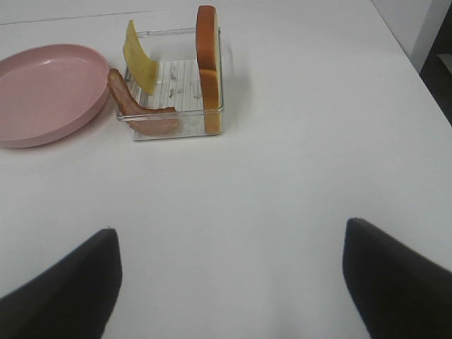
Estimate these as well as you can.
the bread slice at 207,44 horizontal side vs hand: Left
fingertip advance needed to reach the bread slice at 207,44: 0.297 m
